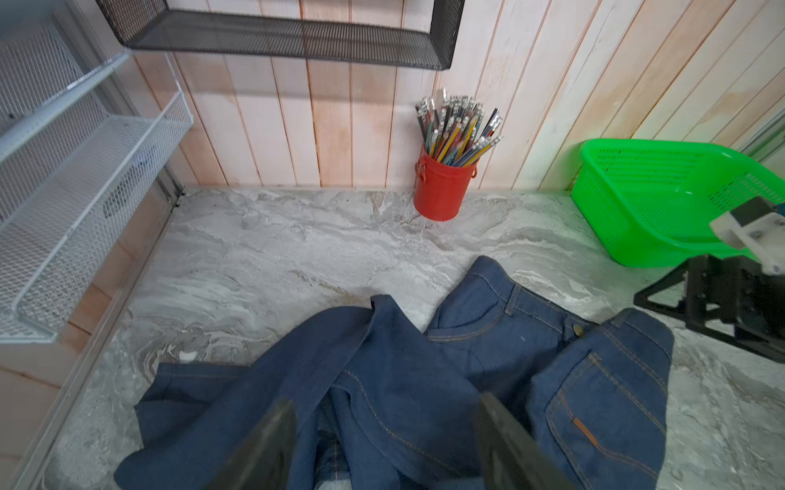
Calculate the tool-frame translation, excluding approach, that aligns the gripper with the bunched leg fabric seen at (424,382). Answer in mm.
49 millimeters to the right, 180 millimeters down
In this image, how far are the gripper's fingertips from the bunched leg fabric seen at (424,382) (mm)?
245 millimeters
